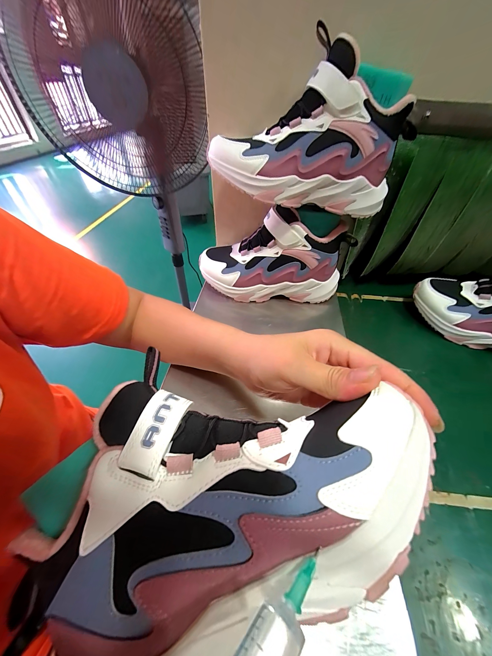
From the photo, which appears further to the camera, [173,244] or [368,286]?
[173,244]

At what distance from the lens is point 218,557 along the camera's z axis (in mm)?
104

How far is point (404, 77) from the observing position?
0.23 meters

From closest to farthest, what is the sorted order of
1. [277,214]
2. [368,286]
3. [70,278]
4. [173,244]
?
[70,278] → [277,214] → [368,286] → [173,244]

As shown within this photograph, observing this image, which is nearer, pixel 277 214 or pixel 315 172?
pixel 315 172

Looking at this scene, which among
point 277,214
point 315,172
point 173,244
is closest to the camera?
point 315,172

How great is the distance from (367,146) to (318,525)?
34.4cm

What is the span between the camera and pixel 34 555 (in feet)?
0.39

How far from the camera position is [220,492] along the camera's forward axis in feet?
0.36

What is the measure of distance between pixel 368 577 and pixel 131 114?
0.84 meters

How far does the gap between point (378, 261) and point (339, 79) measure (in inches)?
10.74

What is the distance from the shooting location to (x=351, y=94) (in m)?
0.24

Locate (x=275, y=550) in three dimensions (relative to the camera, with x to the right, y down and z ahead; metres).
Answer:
(0.013, 0.098, 0.103)

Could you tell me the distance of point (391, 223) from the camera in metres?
0.37

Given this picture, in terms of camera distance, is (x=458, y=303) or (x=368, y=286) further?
(x=368, y=286)

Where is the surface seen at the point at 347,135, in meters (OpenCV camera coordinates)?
(0.111, -0.211, 0.257)

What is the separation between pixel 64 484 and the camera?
0.431 ft

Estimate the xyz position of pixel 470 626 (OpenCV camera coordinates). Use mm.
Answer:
(178, 237, 186)

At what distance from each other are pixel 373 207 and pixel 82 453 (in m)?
0.37

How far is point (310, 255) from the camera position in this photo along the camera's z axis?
0.34 meters

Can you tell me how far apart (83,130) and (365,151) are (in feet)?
2.36

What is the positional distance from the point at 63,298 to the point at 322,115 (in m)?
0.32

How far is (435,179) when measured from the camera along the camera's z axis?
1.076 feet
